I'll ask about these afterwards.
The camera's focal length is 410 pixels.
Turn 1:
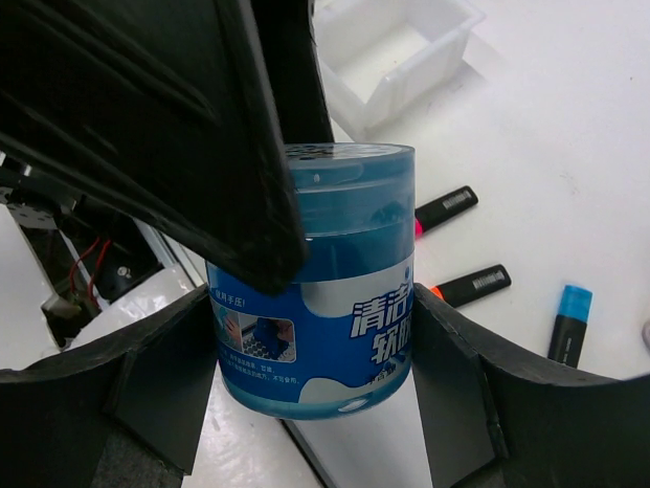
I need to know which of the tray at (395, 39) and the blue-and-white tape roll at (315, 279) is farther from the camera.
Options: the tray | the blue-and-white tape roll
the tray
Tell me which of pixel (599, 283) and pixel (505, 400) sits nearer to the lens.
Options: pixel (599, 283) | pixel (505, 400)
pixel (505, 400)
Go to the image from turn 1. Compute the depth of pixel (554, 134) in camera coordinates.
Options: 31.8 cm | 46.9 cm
46.9 cm
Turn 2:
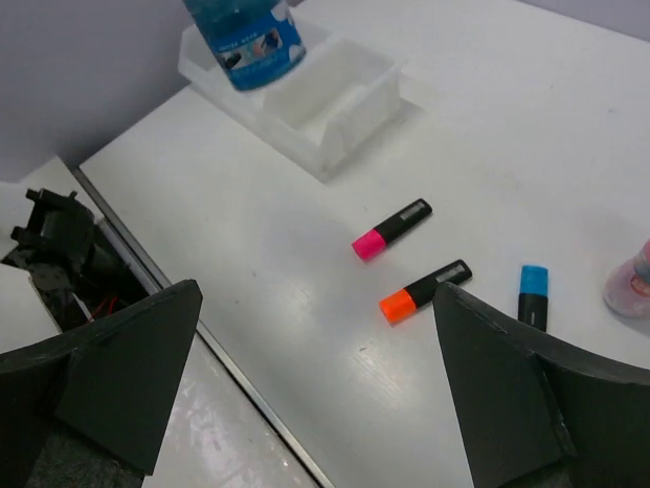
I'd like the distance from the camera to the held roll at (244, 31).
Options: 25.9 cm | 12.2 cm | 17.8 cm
25.9 cm
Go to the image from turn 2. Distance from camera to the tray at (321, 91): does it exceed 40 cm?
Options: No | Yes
Yes
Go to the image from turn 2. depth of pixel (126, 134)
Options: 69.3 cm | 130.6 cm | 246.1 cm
69.3 cm
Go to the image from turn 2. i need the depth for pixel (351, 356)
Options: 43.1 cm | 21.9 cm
43.1 cm
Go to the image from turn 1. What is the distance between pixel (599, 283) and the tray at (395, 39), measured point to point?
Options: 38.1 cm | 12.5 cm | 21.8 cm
38.1 cm
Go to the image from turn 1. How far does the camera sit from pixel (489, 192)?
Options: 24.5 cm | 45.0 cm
45.0 cm
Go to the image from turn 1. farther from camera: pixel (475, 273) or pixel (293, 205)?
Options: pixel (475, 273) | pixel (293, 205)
pixel (475, 273)
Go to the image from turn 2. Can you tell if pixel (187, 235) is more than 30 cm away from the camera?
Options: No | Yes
Yes
